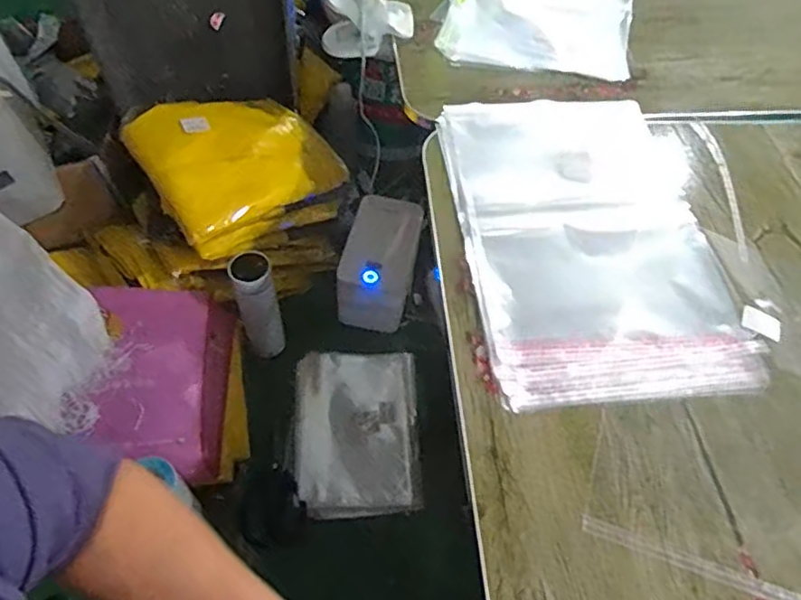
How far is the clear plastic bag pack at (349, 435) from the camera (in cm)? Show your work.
Endpoints: (354, 354), (354, 518)
Physical size ~ 26.9 cm
Size in pixels = 518 - 354 = 164 px
Focal length ~ 610 px
Distance from the camera = focal length * physical size / size in pixels = 610 * 26.9 / 164 = 100.1 cm
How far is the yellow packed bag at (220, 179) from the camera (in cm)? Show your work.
Endpoints: (138, 165), (346, 166)
Physical size ~ 32.8 cm
Size in pixels = sqrt((346 - 138)**2 + (166 - 165)**2) = 208 px
Distance from the camera = focal length * physical size / size in pixels = 610 * 32.8 / 208 = 96.2 cm
